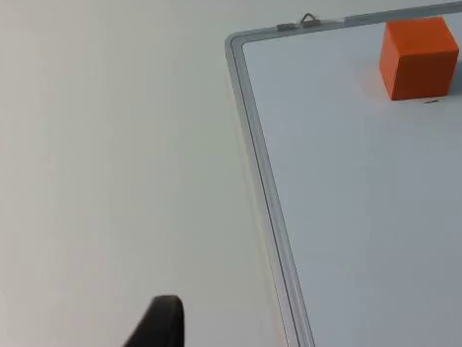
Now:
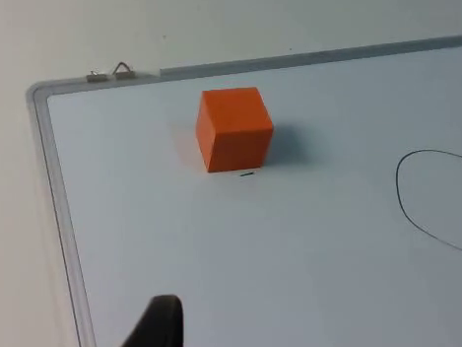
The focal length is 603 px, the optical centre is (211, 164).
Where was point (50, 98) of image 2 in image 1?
[245, 44]
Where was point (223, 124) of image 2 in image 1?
[407, 48]
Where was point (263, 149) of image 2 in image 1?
[448, 77]
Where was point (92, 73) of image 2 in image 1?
[281, 23]
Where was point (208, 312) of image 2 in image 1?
[392, 215]
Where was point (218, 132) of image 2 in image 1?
[402, 55]
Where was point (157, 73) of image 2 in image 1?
[341, 20]
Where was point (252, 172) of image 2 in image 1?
[437, 99]
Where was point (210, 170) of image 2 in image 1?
[393, 97]
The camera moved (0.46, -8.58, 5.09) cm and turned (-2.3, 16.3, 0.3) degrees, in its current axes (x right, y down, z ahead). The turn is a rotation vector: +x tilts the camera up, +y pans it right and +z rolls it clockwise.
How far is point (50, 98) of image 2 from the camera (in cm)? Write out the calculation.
In image 1: (245, 44)
Lens distortion: small
Corrected for the turn = (245, 44) rotated by (2.3, -16.3, -0.3) degrees = (70, 15)
Parallax in y = 15 - 98 = -83 px
Pixels from centre = 15 - 164 = -149 px
Depth = (focal length * move down - pixels from centre * move ahead) / parallax = (603 * (-8.58) - (-149) * 5.09) / (-83) = (-5173.74 - (-758.41)) / (-83) = -4415.33 / (-83) = 53.2 cm
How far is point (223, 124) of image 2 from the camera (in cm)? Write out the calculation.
In image 1: (407, 48)
Lens distortion: small
Corrected for the turn = (407, 48) rotated by (2.3, -16.3, -0.3) degrees = (229, 28)
Parallax in y = 28 - 124 = -96 px
Pixels from centre = 28 - 164 = -136 px
Depth = (focal length * move down - pixels from centre * move ahead) / parallax = (603 * (-8.58) - (-136) * 5.09) / (-96) = (-5173.74 - (-692.24)) / (-96) = -4481.5 / (-96) = 46.7 cm
